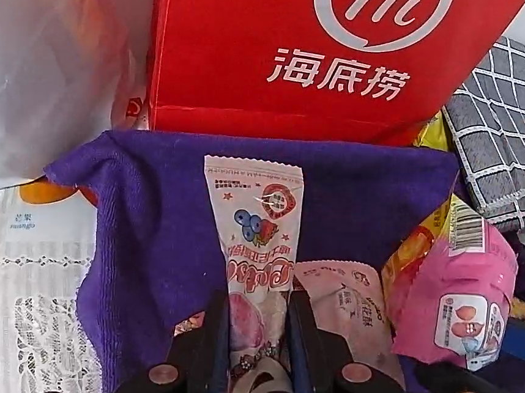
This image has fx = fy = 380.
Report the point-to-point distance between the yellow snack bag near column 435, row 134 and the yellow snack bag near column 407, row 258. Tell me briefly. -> 19.0cm or so.
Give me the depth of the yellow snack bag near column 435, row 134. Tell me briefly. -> 30.6cm.
